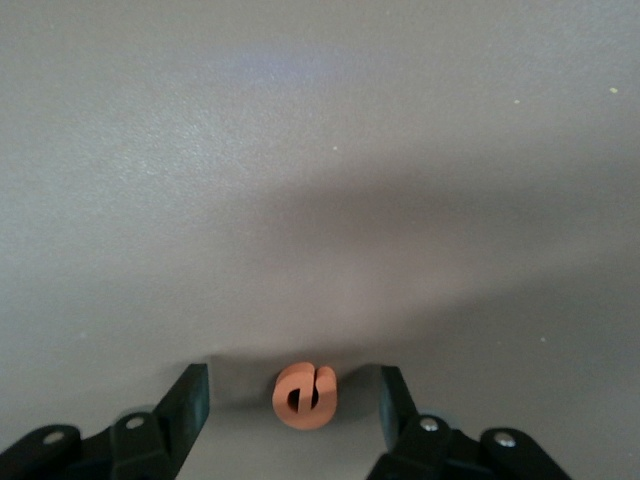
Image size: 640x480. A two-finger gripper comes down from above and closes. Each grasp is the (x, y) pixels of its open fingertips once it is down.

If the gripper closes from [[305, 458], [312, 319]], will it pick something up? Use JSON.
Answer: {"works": true}

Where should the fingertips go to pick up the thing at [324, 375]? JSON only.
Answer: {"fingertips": [[248, 382], [362, 400]]}

